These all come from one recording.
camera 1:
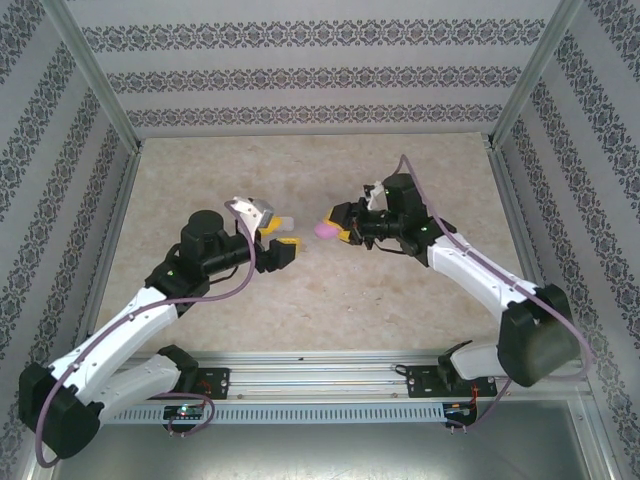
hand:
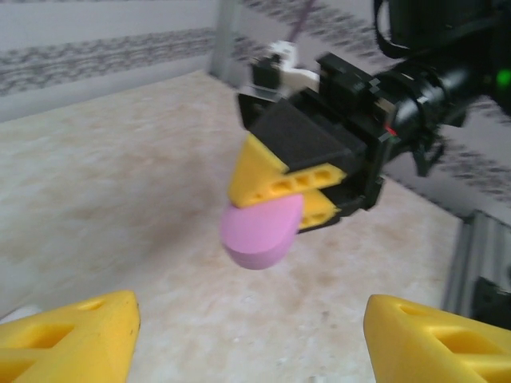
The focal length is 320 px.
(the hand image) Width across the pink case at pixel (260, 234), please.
approximately 44 mm
